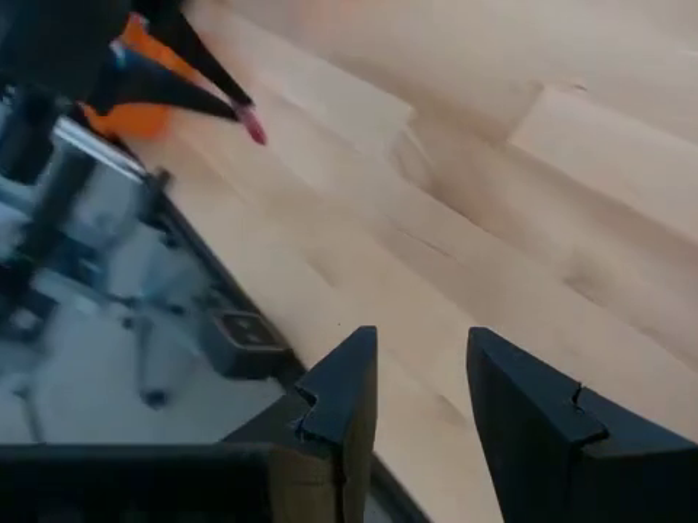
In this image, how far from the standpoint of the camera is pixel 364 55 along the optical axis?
37.6 centimetres

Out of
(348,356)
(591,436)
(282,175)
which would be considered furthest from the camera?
(282,175)

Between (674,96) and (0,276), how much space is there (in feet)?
2.475

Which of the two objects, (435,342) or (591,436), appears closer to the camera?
(591,436)

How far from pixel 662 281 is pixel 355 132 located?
23.5cm

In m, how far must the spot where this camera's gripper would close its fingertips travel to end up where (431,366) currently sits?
0.179

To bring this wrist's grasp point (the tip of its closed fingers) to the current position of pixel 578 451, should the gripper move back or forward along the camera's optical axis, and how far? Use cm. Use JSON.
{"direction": "back", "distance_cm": 5.1}

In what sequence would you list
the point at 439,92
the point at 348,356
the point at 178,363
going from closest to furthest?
the point at 348,356 < the point at 439,92 < the point at 178,363

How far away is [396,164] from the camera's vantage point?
331 millimetres

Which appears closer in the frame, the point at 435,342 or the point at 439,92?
the point at 435,342

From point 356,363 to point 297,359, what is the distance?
271 millimetres

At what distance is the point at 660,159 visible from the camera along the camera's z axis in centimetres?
22.6

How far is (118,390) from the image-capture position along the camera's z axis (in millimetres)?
1999

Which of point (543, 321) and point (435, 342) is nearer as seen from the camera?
point (543, 321)

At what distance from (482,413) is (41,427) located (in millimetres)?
2814

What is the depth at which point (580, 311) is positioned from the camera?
0.233m

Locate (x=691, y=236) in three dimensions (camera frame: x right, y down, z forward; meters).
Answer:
(0.162, -0.012, 0.209)

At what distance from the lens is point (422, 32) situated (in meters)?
0.345

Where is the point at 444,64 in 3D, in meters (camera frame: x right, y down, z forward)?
(0.067, -0.138, 0.326)

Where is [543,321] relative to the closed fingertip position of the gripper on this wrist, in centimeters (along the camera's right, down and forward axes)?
(8.5, 1.3, 13.5)

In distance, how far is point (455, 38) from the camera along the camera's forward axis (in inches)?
12.78

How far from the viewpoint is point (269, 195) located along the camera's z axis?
0.410m

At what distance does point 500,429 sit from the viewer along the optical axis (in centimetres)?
8.3

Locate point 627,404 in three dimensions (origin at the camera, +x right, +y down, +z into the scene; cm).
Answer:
(13.1, 6.8, 21.0)

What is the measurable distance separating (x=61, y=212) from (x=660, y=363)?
69.2 centimetres

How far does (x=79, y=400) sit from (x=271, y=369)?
7.344 ft

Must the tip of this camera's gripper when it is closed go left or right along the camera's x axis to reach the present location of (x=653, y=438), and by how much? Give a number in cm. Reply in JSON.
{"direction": "right", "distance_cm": 2.0}
